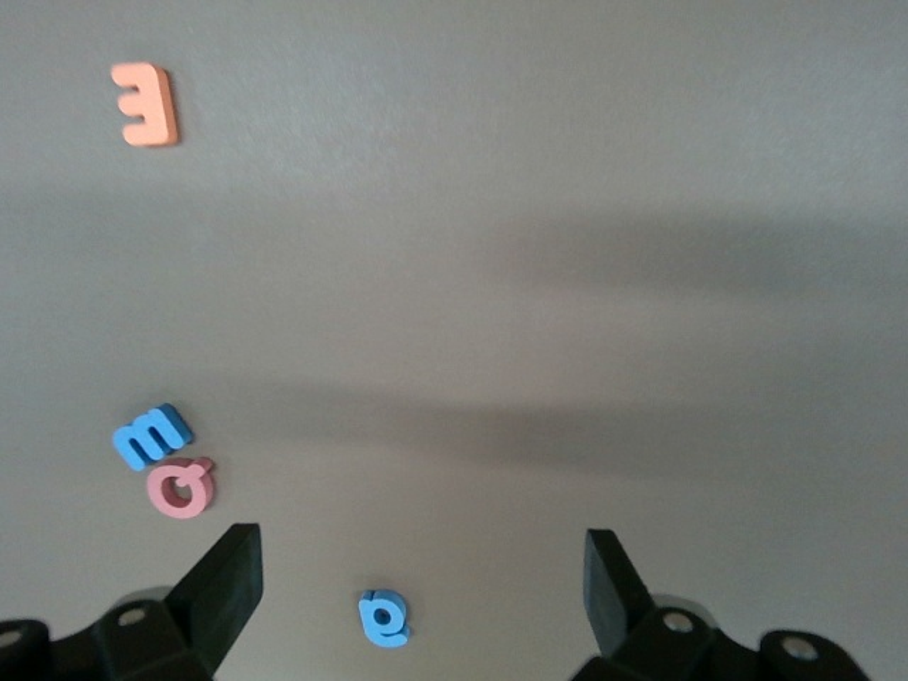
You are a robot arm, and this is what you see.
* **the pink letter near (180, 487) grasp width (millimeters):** 35
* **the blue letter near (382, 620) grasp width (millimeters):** 25
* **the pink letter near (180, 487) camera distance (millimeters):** 285
